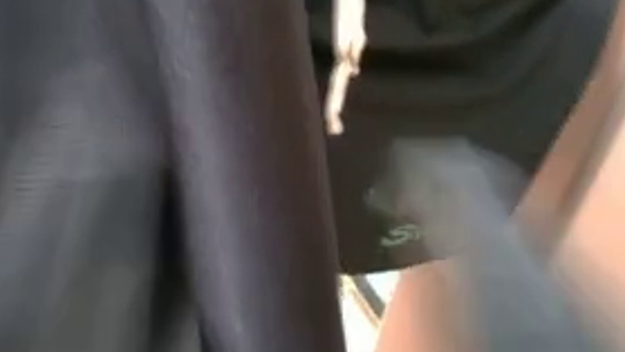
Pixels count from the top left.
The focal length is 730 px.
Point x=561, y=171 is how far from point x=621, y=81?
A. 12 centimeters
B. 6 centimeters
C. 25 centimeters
A. 12 centimeters
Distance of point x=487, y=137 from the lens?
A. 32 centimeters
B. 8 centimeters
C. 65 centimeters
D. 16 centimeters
C. 65 centimeters
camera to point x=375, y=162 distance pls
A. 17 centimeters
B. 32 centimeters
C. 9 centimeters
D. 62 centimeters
D. 62 centimeters
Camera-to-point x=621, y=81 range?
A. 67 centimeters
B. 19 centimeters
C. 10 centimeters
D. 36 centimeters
A. 67 centimeters
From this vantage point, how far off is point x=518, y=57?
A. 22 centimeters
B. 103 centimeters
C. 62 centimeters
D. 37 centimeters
C. 62 centimeters
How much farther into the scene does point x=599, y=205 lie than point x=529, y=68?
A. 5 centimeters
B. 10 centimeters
B. 10 centimeters
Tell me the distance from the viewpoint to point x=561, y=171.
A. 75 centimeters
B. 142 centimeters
A. 75 centimeters
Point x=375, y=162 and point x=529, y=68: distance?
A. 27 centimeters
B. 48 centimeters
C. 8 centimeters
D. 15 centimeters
D. 15 centimeters
